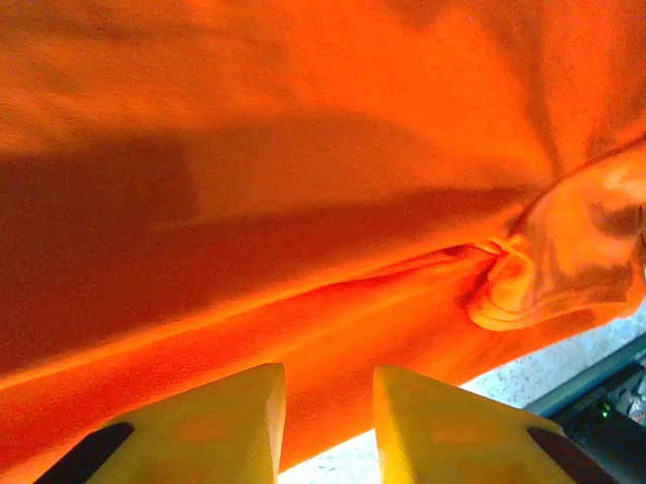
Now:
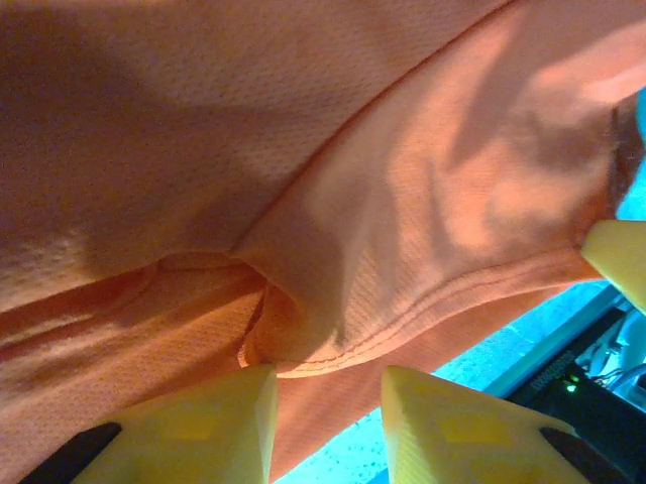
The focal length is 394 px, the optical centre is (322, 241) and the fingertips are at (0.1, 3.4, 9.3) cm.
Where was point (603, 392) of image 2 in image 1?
[633, 425]
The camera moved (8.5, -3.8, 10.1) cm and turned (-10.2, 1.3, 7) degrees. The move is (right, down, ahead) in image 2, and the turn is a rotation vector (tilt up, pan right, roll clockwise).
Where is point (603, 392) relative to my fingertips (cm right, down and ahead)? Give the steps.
Same point in image 1: (633, 425)
Lens distortion: small
With the camera's turn undone = (633, 425) rotated by (10.2, -1.3, -7) degrees = (617, 308)
Disparity in y = 308 − 392 = -84 px
Pixels from centre = 308 − 241 = 67 px
Depth = (focal length × move down − pixels from centre × move ahead) ÷ disparity = (394 × (-3.8) − 67 × 10.1) ÷ (-84) = (-1497.2 − 676.7) ÷ (-84) = -2173.9 ÷ (-84) = 25.9 cm
Right of the camera ≈ 18.6 cm
Down from the camera ≈ 10.1 cm
Offset = (right, down, depth) − fingertips = (18.6, 10.1, 25.9) − (0.1, 3.4, 9.3) = (18.5, 6.7, 16.6) cm
Would the fingertips close on that exact spot? no
